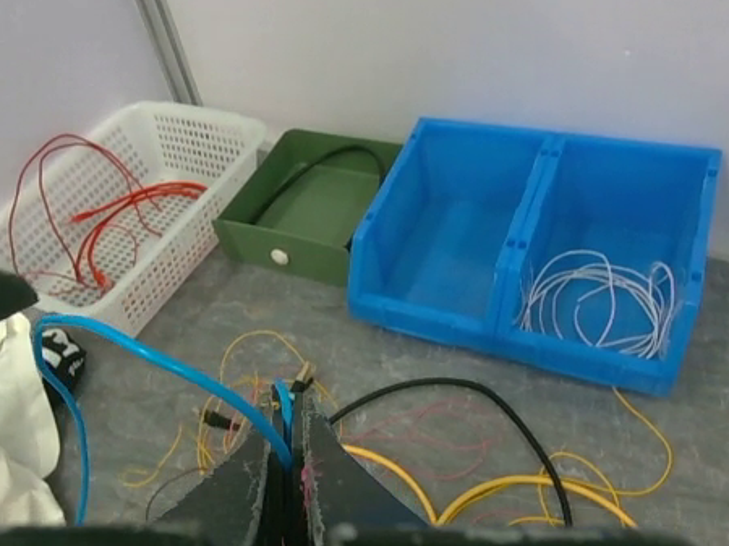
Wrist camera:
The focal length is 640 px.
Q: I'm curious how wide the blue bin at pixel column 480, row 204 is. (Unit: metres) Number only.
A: 0.301
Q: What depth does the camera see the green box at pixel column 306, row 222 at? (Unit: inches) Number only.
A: 32.1
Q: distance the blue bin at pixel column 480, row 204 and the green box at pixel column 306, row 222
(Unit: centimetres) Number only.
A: 21.5
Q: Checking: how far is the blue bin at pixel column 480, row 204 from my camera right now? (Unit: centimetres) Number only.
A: 76.3
